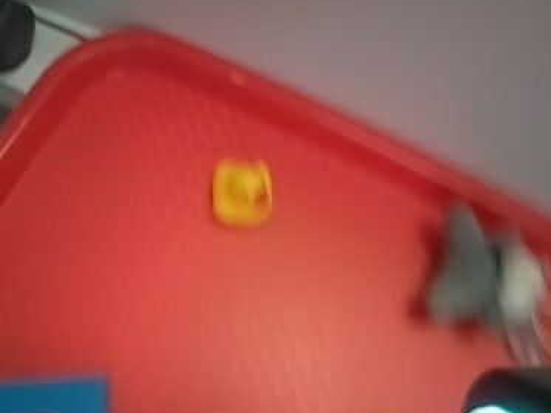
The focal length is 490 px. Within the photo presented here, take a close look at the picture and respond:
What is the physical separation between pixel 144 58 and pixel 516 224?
217 millimetres

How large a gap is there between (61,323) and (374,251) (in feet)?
0.510

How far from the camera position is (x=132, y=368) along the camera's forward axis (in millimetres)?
215

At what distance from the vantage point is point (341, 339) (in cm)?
23.0

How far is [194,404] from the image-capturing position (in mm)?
212

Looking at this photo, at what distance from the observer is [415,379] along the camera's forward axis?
22.7cm

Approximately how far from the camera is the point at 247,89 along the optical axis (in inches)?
10.44

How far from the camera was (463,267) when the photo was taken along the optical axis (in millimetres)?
228

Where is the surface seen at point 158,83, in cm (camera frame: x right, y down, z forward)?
(-6.4, -6.8, 27.2)

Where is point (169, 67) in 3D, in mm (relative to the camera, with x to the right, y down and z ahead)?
(-58, -76, 271)

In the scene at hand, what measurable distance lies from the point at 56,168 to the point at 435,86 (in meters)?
0.190

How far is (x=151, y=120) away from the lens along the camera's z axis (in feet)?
0.863

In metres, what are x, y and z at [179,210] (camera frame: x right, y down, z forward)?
(-0.048, 0.002, 0.246)

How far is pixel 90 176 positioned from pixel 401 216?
0.529ft

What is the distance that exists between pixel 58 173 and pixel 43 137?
0.021 m

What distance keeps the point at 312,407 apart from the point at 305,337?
0.033 m

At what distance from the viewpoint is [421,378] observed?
0.228 meters

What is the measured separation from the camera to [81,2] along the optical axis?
0.276 metres
